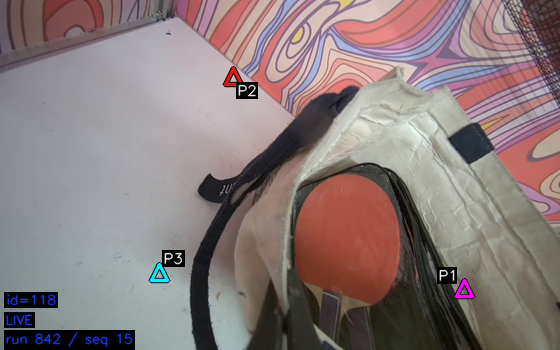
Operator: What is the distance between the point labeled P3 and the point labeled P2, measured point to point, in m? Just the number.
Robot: 0.382
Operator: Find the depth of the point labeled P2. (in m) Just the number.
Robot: 0.440
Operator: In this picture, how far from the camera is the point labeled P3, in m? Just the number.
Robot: 0.201
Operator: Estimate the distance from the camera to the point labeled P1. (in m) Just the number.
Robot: 0.220
